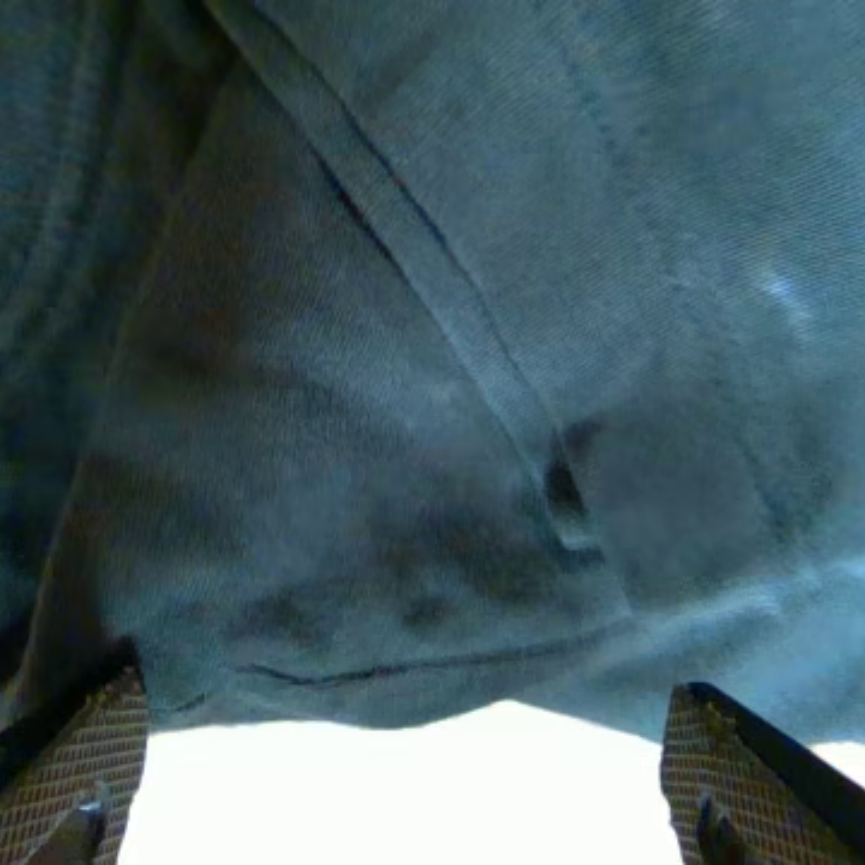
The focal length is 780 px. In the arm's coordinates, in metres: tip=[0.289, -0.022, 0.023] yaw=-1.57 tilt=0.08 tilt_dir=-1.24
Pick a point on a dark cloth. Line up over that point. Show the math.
Dark cloth: pixel (452, 352)
Going straight down, the gripper lands at: (394, 603)
Gap right in the picture ≈ 0.008 m
Gap up in the picture ≈ 0.036 m
Picture right, in the arm's axes = (cos(yaw), sin(yaw)) = (cos(-1.57), sin(-1.57)) = (0.001, -1.000)
Picture up, in the arm's axes = (-sin(yaw), cos(yaw)) = (1.000, 0.001)
Move = gap right × picture right + gap up × picture up = 0.008 × (0.001, -1.000) + 0.036 × (1.000, 0.001) = (0.036, -0.008) m
Target = tip + move = (0.289, -0.022) + (0.036, -0.008) = (0.325, -0.030) m
Distance to move = √(0.036² + (-0.008)²) = 0.037 m
Lined up before moving (within 0.02 m)? 0.037 ≥ 0.02, so no
